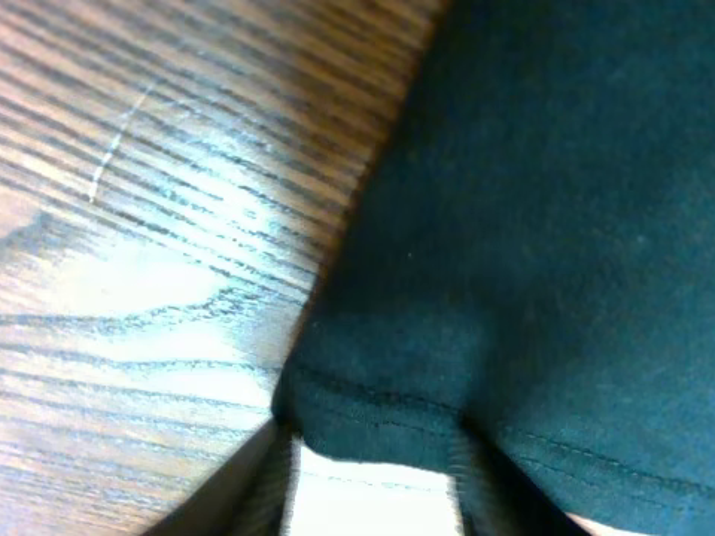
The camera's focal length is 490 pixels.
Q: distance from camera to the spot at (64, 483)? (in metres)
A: Close to 0.121 metres.
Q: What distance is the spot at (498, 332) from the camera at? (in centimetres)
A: 8.2 centimetres.
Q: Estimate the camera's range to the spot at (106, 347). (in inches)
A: Looks like 3.7 inches.
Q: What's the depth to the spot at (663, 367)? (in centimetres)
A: 8.2 centimetres or so.
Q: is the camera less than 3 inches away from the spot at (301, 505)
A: no
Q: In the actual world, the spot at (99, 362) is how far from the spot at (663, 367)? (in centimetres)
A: It's about 10.5 centimetres.
